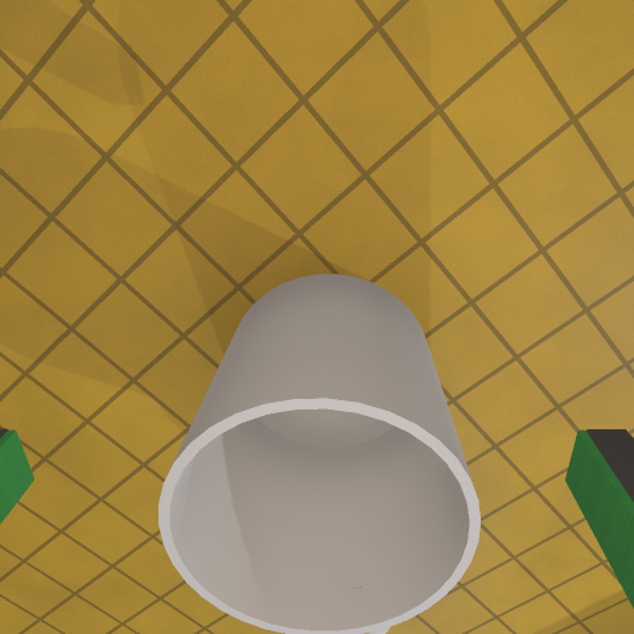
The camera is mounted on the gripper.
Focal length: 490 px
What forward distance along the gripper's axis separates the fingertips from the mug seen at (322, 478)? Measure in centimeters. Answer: 8.2 centimeters ahead.
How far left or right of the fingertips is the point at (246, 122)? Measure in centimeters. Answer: Roughly 2.6 centimeters to the left for the point at (246, 122).
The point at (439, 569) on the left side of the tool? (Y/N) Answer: N
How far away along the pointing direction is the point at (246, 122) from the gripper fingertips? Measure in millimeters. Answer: It's 113 millimeters.
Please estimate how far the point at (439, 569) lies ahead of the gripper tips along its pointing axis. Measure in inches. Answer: The point at (439, 569) is 0.9 inches ahead.
